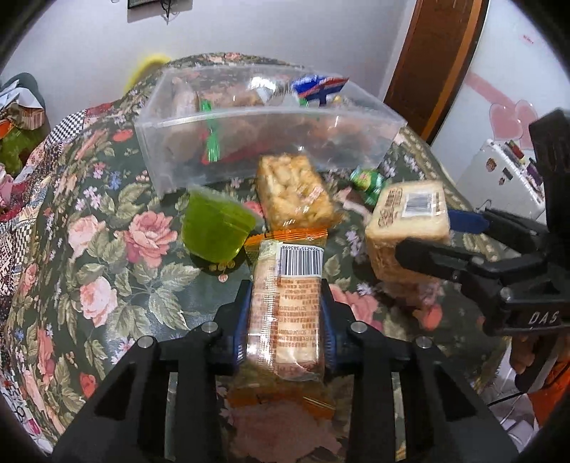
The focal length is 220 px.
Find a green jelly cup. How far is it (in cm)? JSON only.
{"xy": [214, 228], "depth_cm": 12.7}
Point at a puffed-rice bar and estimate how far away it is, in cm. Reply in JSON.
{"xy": [292, 189], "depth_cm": 15.9}
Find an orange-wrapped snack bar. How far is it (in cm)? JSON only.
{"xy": [285, 299], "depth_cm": 10.0}
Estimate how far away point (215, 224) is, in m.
0.126
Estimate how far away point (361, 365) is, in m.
0.060
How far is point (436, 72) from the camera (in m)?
1.145
